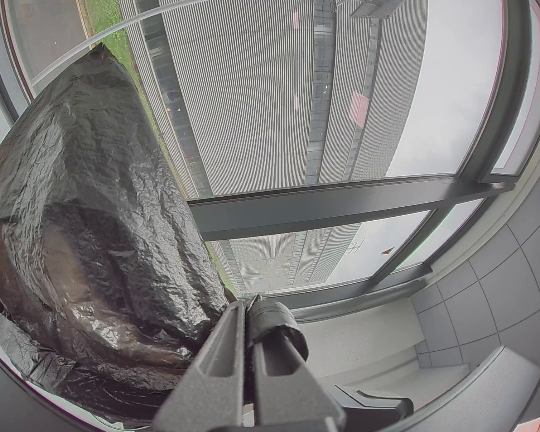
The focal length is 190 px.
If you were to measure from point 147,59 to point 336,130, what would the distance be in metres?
0.697

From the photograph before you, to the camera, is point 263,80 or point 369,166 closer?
point 263,80

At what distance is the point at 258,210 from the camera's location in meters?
0.712

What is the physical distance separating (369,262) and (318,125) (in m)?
1.327

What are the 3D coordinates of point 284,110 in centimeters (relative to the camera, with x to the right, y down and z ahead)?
(5.5, -33.7, 54.8)

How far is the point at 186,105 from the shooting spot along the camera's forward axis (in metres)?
0.463

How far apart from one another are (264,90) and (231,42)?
0.546 feet

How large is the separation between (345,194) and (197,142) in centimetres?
63.0

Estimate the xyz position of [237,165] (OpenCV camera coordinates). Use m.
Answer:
(-0.117, -0.184, 0.651)

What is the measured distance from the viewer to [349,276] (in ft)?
5.330

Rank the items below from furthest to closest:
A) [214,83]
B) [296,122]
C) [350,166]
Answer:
[350,166] > [296,122] > [214,83]

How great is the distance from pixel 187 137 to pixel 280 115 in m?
0.317

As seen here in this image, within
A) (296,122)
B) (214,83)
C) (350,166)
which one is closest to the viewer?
(214,83)

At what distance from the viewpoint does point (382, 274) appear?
164.1 centimetres

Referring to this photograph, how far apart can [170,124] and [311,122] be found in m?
0.478

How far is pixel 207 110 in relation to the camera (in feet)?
1.590

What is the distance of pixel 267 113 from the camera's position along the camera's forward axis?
538mm

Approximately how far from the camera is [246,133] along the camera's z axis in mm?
568

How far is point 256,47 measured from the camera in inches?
15.18

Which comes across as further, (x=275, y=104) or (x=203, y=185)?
(x=203, y=185)

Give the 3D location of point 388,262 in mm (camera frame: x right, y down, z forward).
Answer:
(1064, 416, 1510)

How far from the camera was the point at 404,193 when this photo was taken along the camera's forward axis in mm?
864

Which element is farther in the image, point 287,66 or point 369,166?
point 369,166
